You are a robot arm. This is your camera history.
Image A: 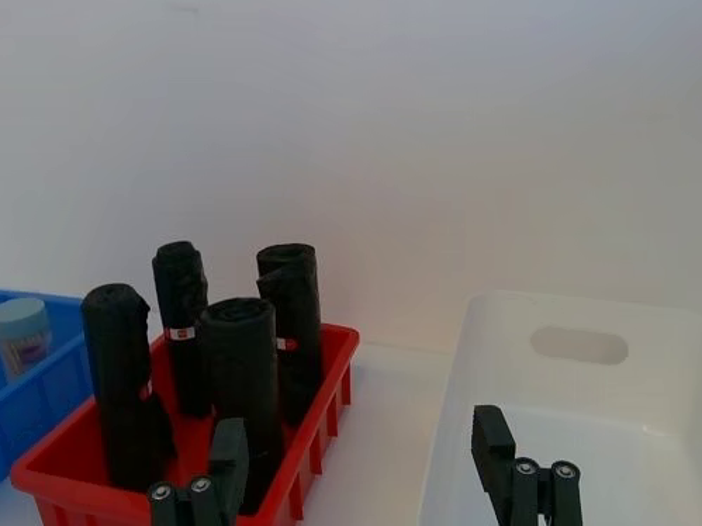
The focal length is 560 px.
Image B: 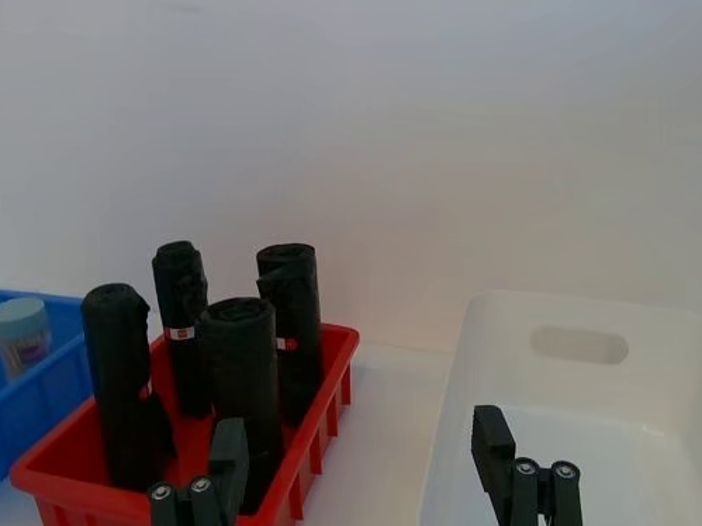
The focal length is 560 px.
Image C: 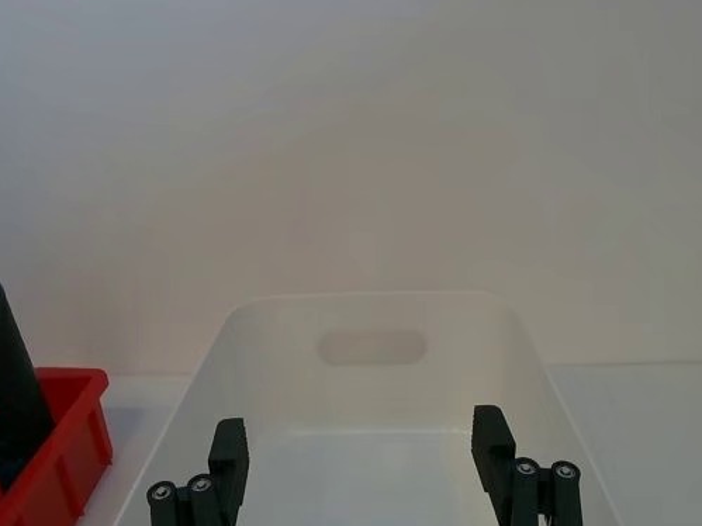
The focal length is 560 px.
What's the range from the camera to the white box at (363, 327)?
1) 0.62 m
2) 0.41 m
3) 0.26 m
2
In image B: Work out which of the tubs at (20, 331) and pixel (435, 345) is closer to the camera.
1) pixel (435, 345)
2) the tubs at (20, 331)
2
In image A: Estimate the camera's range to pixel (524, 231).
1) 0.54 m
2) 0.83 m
1
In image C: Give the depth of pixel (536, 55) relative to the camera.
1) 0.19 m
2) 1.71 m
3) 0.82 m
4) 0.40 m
4
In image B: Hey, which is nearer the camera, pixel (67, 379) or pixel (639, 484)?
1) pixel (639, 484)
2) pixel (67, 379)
1
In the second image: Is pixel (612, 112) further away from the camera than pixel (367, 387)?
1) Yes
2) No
2
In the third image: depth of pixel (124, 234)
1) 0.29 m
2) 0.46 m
2
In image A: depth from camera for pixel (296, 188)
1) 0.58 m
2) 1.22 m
1
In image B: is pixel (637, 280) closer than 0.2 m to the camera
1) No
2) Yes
1
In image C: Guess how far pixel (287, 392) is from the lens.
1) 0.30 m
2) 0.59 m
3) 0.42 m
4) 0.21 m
3
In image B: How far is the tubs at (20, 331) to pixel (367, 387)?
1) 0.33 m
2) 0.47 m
1
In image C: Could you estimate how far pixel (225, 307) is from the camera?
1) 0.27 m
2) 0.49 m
2
